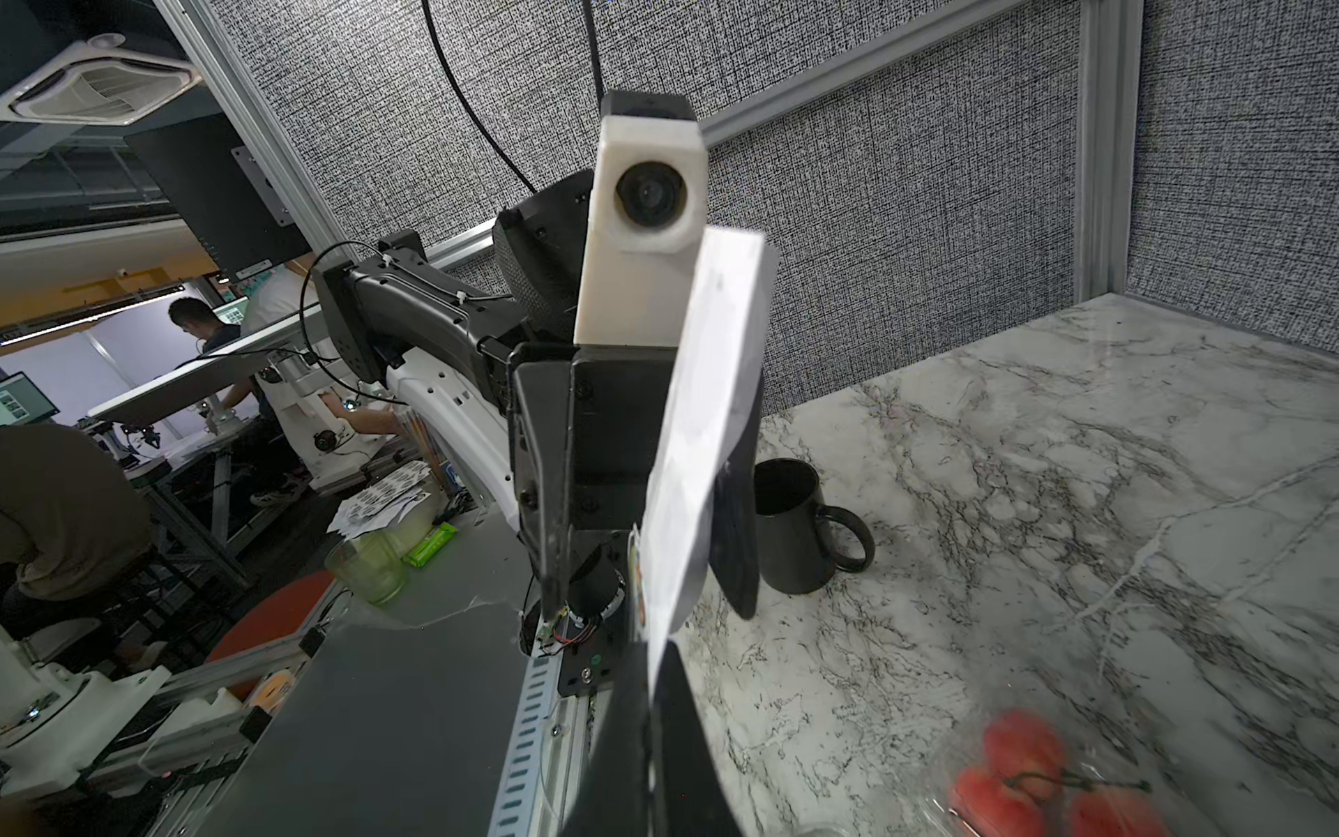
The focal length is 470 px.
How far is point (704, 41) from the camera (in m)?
0.61
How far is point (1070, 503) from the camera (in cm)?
44.0
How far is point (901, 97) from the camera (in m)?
0.64
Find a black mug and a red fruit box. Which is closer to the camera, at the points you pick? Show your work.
Black mug: at (797, 556), depth ≈ 45.1 cm
Red fruit box: at (1025, 774), depth ≈ 27.1 cm
Comparison: 27.1 < 45.1
Closer: red fruit box
